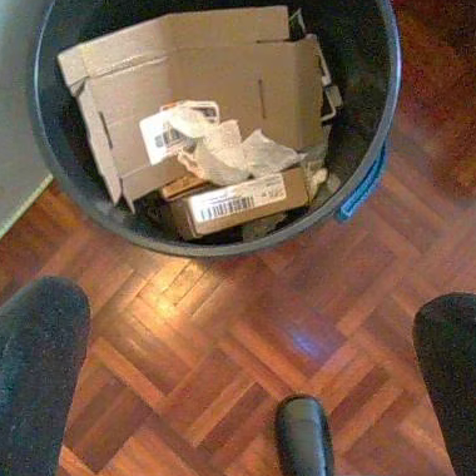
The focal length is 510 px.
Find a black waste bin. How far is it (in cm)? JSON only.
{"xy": [353, 23], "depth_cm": 43.6}
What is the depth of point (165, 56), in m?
0.500
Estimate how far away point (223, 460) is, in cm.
68.3
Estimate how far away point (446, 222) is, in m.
0.663
